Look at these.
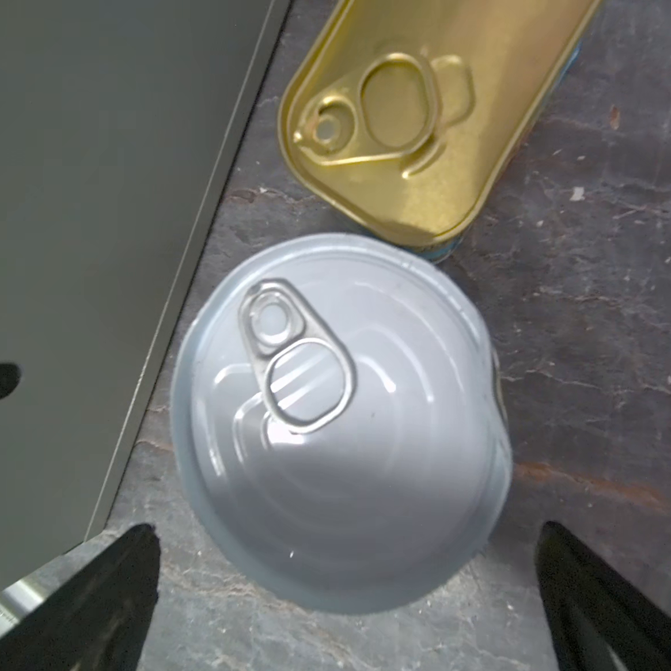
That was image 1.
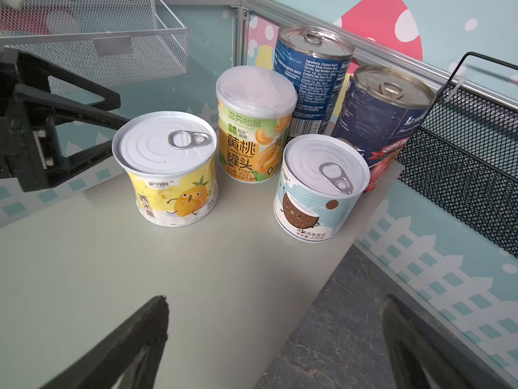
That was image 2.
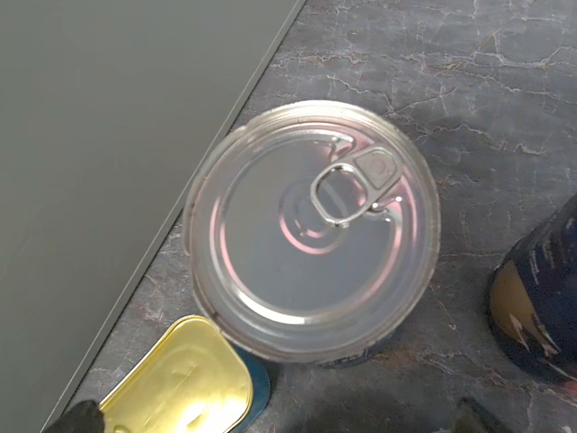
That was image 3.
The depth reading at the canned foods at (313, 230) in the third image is 12.2 centimeters.
